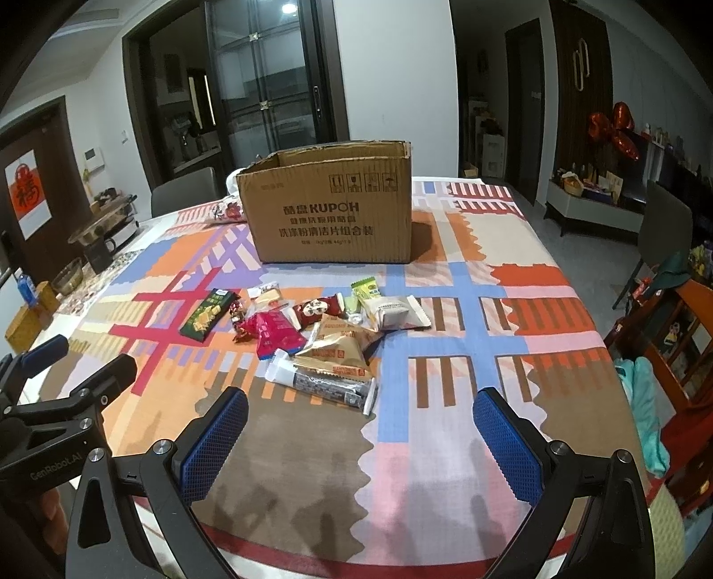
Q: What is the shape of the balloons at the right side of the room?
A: The balloons are heart-shaped.
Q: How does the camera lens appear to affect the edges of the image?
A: Wide-angle distortion with dark corners.
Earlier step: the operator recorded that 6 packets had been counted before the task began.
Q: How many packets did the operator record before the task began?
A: The operator recorded 6 packets.
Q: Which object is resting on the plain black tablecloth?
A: The tablecloth is actually multicoloured and patterned.
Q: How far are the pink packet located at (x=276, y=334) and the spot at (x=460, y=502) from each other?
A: approximately 227 millimetres
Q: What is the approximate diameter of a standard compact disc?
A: Approximately 12 centimetres.
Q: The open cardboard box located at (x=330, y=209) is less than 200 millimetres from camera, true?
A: no
